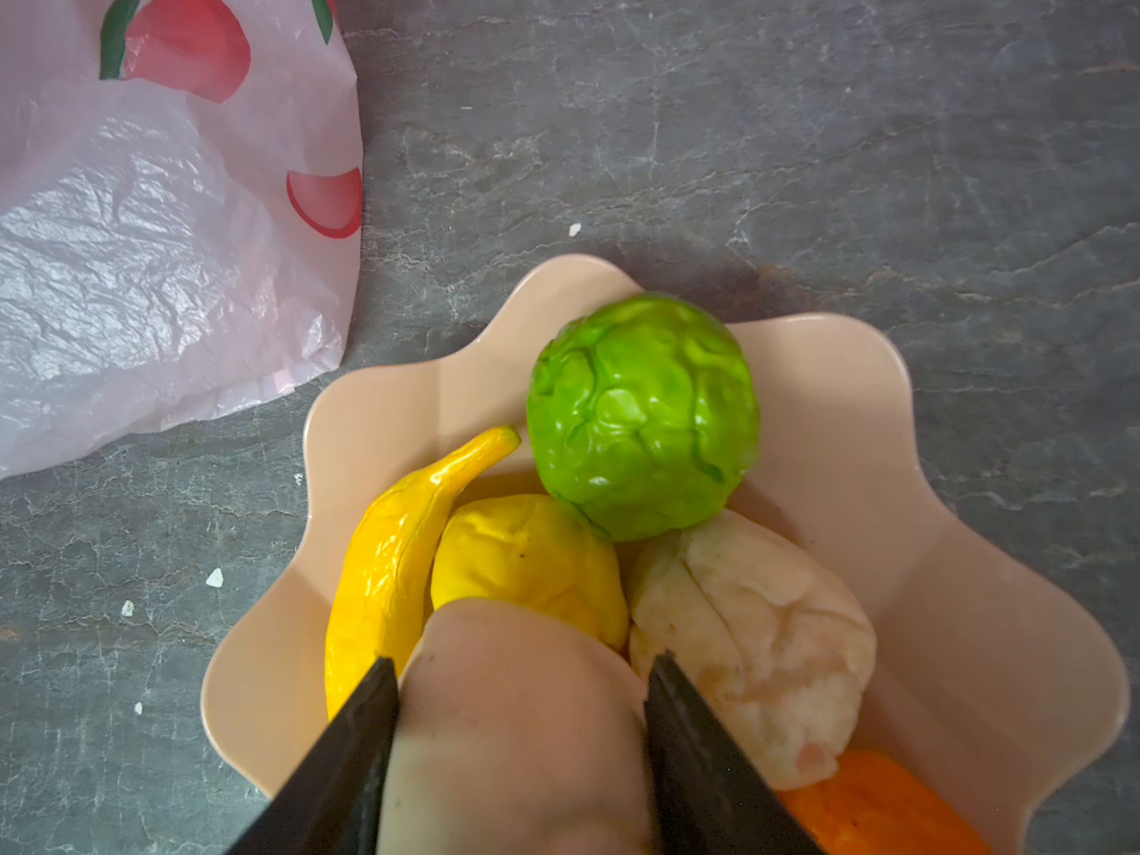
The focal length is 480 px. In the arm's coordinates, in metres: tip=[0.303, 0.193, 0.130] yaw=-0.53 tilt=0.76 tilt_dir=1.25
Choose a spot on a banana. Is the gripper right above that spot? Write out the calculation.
Banana: at (388, 547)
Where the gripper would land: (510, 690)
Gap right in the picture ≈ -0.054 m
Gap up in the picture ≈ 0.027 m
Picture right, in the arm's axes = (cos(yaw), sin(yaw)) = (cos(-0.53), sin(-0.53)) = (0.863, -0.506)
Picture up, in the arm's axes = (-sin(yaw), cos(yaw)) = (0.506, 0.863)
Move = gap right × picture right + gap up × picture up = -0.054 × (0.863, -0.506) + 0.027 × (0.506, 0.863) = (-0.033, 0.051) m
Goal = tip + move = (0.303, 0.193) + (-0.033, 0.051) = (0.270, 0.244) m
Distance to move = √((-0.033)² + 0.051²) = 0.061 m
Lined up (within 0.02 m)? 0.061 ≥ 0.02, so no
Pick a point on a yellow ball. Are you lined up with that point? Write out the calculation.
Yellow ball: at (522, 554)
Where the gripper would land: (510, 690)
Gap right in the picture ≈ -0.007 m (as if seen from straight overhead; perspective puts the point's pixel right of the landing spot)
Gap up in the picture ≈ 0.025 m
Picture right, in the arm's axes = (cos(yaw), sin(yaw)) = (cos(-0.53), sin(-0.53)) = (0.863, -0.506)
Picture up, in the arm's axes = (-sin(yaw), cos(yaw)) = (0.506, 0.863)
Move = gap right × picture right + gap up × picture up = -0.007 × (0.863, -0.506) + 0.025 × (0.506, 0.863) = (0.007, 0.025) m
Goal = tip + move = (0.303, 0.193) + (0.007, 0.025) = (0.310, 0.218) m
Distance to move = √(0.007² + 0.025²) = 0.026 m
Lined up (within 0.02 m)? 0.026 ≥ 0.02, so no
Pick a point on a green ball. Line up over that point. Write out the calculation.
Green ball: at (645, 414)
Where the gripper would land: (510, 690)
Gap right in the picture ≈ 0.030 m
Gap up in the picture ≈ 0.055 m
Picture right, in the arm's axes = (cos(yaw), sin(yaw)) = (cos(-0.53), sin(-0.53)) = (0.863, -0.506)
Picture up, in the arm's axes = (-sin(yaw), cos(yaw)) = (0.506, 0.863)
Move = gap right × picture right + gap up × picture up = 0.030 × (0.863, -0.506) + 0.055 × (0.506, 0.863) = (0.054, 0.032) m
Goal = tip + move = (0.303, 0.193) + (0.054, 0.032) = (0.357, 0.225) m
Distance to move = √(0.054² + 0.032²) = 0.063 m
Lined up before the move (within 0.02 m)? 0.063 ≥ 0.02, so no
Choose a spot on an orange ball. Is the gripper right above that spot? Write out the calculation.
Orange ball: at (878, 814)
Where the gripper would land: (510, 690)
Gap right in the picture ≈ 0.081 m
Gap up in the picture ≈ -0.034 m
Picture right, in the arm's axes = (cos(yaw), sin(yaw)) = (cos(-0.53), sin(-0.53)) = (0.863, -0.506)
Picture up, in the arm's axes = (-sin(yaw), cos(yaw)) = (0.506, 0.863)
Move = gap right × picture right + gap up × picture up = 0.081 × (0.863, -0.506) + (-0.034) × (0.506, 0.863) = (0.053, -0.070) m
Goal = tip + move = (0.303, 0.193) + (0.053, -0.070) = (0.356, 0.123) m
Distance to move = √(0.053² + (-0.070)²) = 0.088 m
Lined up (within 0.02 m)? 0.088 ≥ 0.02, so no
